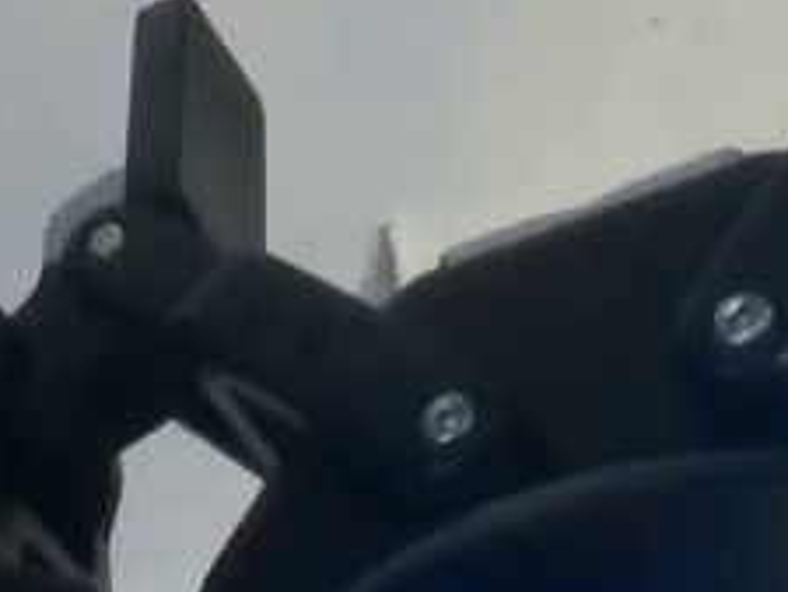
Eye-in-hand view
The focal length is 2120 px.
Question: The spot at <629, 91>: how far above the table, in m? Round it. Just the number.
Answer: 0.00

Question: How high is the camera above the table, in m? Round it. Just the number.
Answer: 0.53

